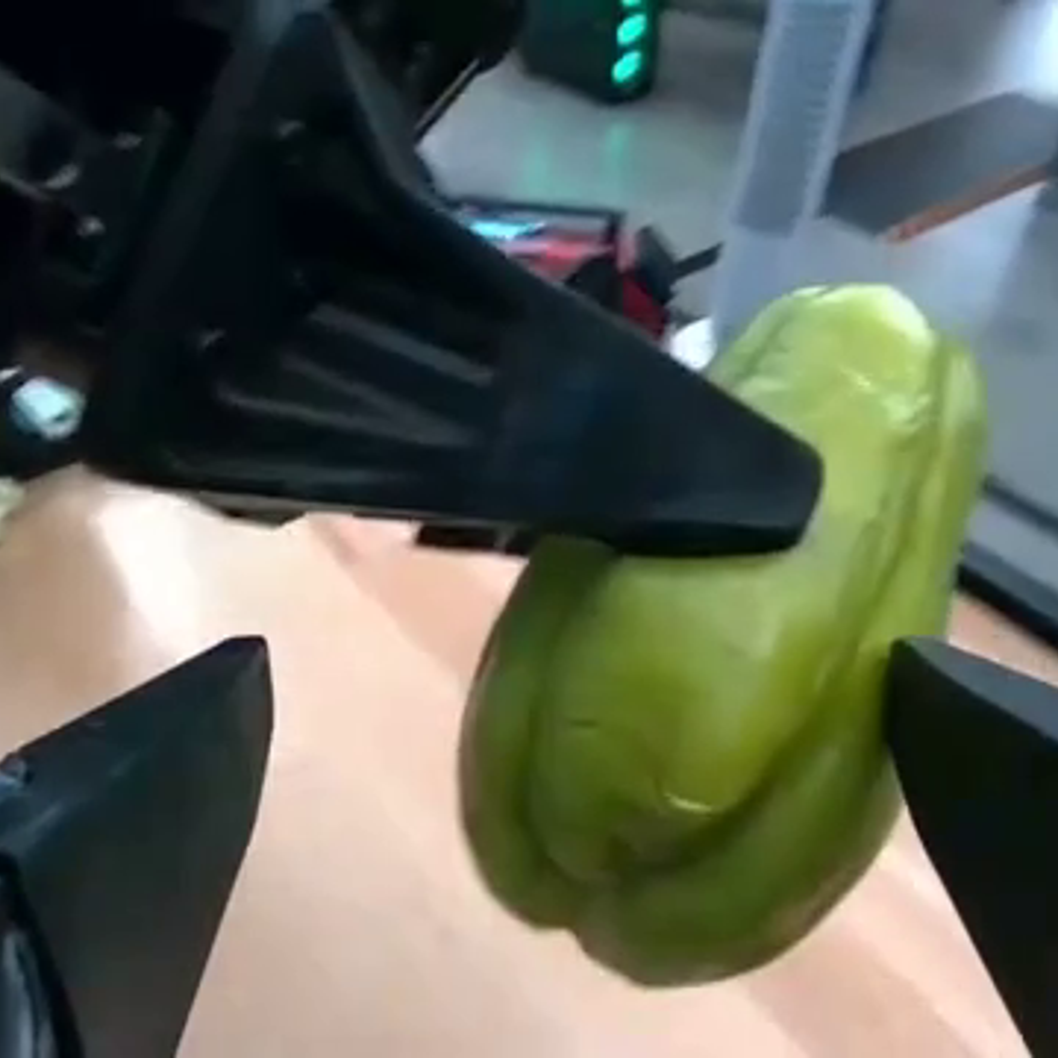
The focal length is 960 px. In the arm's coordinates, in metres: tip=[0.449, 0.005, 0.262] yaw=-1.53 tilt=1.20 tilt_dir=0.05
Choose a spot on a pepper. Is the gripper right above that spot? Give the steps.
Pepper: pixel (736, 662)
Going straight down, the gripper lands at: (576, 697)
Error right in the image ≈ 0.017 m
Error up in the image ≈ -0.001 m
Image right, in the arm's axes = (cos(yaw), sin(yaw)) = (cos(-1.53), sin(-1.53)) = (0.041, -0.999)
Image up, in the arm's axes = (-sin(yaw), cos(yaw)) = (0.999, 0.041)
Move = error right × image right + error up × image up = 0.017 × (0.041, -0.999) + (-0.001) × (0.999, 0.041) = (0.000, -0.017) m
New position = tip + move = (0.449, 0.005) + (0.000, -0.017) = (0.449, -0.012) m
Length of the move = √(0.000² + (-0.017)²) = 0.017 m
Lined up (within 0.02 m)? 0.017 < 0.02, so yes
